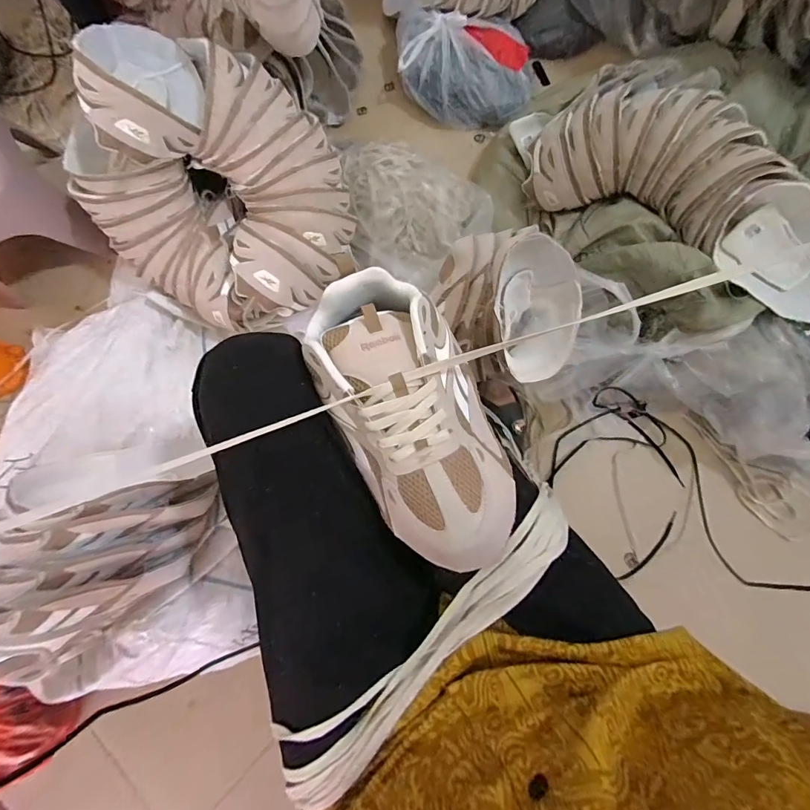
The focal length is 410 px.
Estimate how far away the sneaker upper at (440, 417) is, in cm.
34.8
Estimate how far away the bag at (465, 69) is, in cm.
81.4
